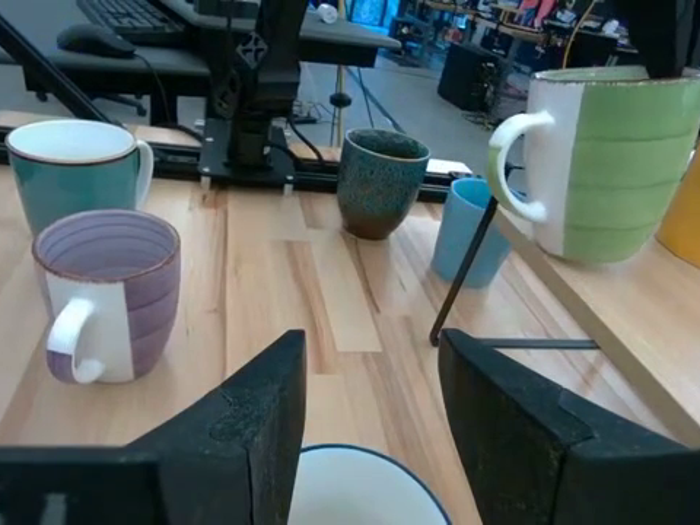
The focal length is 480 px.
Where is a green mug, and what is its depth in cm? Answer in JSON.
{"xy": [79, 159], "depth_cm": 35.3}
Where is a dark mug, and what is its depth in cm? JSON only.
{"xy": [384, 158], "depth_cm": 50.4}
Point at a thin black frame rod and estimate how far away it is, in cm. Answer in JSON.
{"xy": [10, 44], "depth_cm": 50.5}
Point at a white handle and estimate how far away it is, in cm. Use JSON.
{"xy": [69, 323], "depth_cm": 26.5}
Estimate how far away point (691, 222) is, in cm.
32.9
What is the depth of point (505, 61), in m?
4.06
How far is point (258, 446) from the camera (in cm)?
6.4
